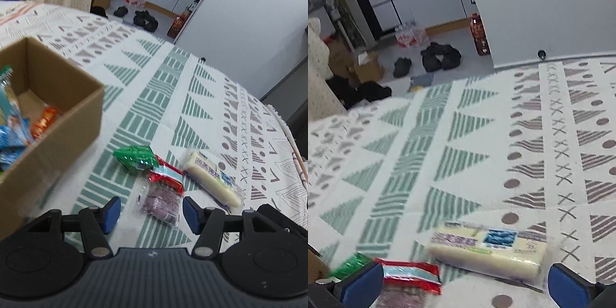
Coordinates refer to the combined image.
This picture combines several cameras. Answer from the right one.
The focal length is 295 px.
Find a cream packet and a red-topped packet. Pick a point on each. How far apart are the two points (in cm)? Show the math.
Cream packet: at (489, 251), depth ≈ 24.8 cm
Red-topped packet: at (410, 278), depth ≈ 25.7 cm
Gap in the image plane ≈ 7.6 cm
Depth gap = 25.7 − 24.8 = 0.9 cm
Total distance = √(gap in the image plane² + depth gap²) = √(7.6² + 0.9²) = 7.7 cm
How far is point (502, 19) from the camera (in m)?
1.219
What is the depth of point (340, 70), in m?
1.808
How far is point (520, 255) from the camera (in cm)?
23.8
